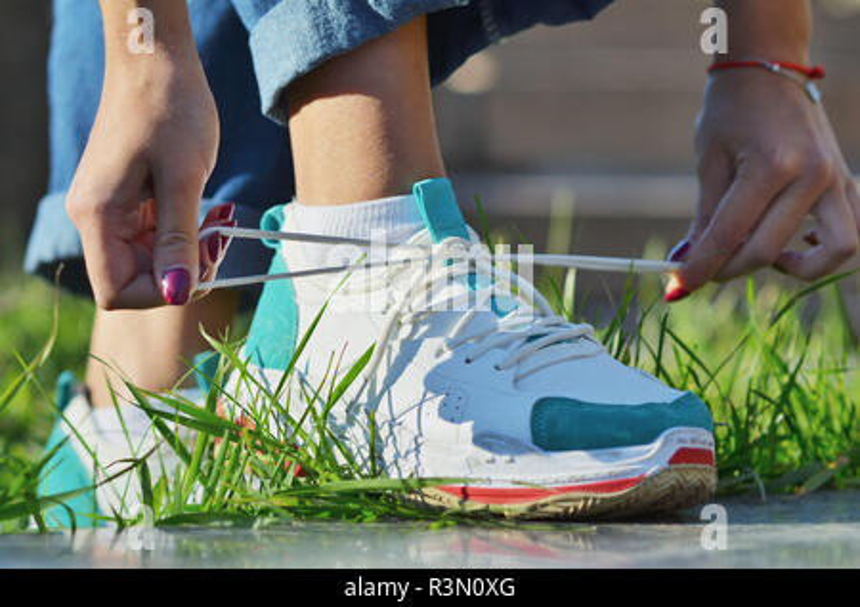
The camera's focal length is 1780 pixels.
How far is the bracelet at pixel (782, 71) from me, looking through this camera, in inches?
It's roughly 40.8 in from the lens.
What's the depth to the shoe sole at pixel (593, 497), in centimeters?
The depth is 83.5 cm.
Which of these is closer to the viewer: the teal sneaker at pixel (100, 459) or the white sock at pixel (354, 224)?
The closer one is the white sock.
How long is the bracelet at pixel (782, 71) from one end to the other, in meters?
Somewhere around 0.063 m.
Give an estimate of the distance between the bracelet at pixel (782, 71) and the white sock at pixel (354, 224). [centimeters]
28.6 cm
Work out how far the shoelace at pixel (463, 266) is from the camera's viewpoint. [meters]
The depth is 0.910 m.
